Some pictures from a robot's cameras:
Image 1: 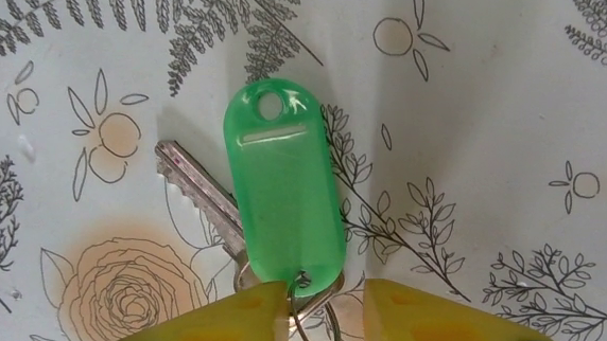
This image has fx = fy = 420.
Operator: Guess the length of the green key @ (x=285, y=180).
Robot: 4.9 centimetres.
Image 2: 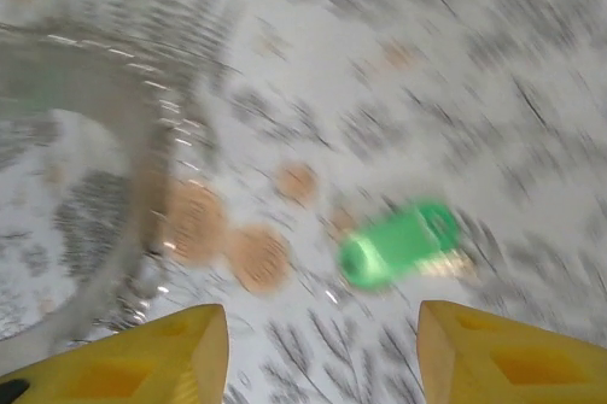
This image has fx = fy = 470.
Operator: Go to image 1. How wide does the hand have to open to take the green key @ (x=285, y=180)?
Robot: 2.2 centimetres.
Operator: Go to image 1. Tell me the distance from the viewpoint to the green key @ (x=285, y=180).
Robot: 8.9 centimetres.
